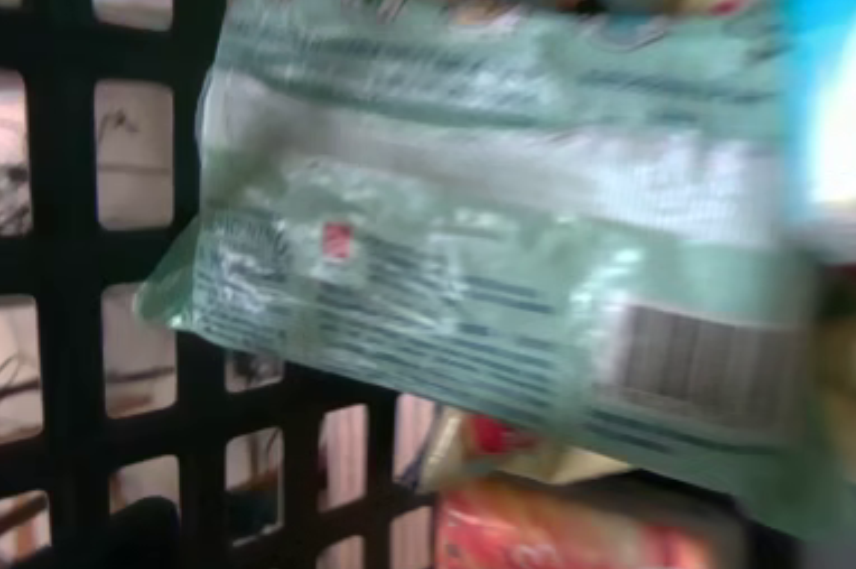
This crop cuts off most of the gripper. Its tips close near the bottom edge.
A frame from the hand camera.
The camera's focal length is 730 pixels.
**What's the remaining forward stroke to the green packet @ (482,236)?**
around 0.021 meters

